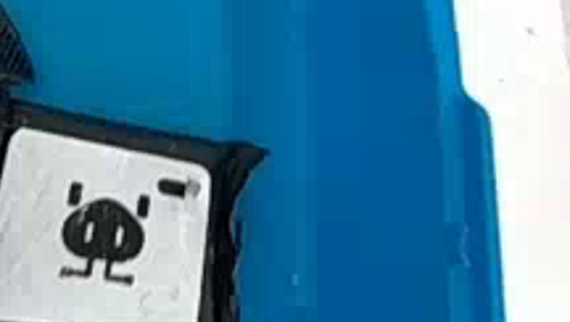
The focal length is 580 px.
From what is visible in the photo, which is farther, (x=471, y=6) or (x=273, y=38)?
(x=471, y=6)

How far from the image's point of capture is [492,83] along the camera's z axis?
0.314 meters

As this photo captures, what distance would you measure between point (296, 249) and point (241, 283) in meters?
0.028

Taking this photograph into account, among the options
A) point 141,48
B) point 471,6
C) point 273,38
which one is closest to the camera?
point 141,48

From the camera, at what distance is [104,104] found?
0.198 metres

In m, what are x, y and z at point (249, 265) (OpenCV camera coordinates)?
(-0.014, 0.040, 0.224)

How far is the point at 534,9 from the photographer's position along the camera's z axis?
34.2 cm

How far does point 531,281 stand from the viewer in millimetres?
312

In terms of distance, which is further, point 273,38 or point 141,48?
point 273,38

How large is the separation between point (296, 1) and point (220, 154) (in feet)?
0.272

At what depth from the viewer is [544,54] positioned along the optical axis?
1.120ft

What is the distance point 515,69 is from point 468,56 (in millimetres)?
37

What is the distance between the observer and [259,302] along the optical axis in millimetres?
225

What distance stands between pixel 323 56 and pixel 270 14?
2.9 centimetres

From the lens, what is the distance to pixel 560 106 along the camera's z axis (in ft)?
1.127

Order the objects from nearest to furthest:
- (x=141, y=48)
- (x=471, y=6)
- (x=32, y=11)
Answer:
(x=32, y=11) < (x=141, y=48) < (x=471, y=6)

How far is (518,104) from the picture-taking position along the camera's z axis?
12.75 inches

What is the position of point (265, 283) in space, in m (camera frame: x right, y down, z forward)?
(-0.008, 0.047, 0.227)

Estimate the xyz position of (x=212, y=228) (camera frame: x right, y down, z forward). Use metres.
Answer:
(-0.025, 0.023, 0.194)

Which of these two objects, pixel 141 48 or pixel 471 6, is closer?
pixel 141 48

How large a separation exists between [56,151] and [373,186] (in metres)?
0.113

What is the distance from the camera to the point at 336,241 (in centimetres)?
22.9

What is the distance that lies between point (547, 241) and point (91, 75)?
0.251m
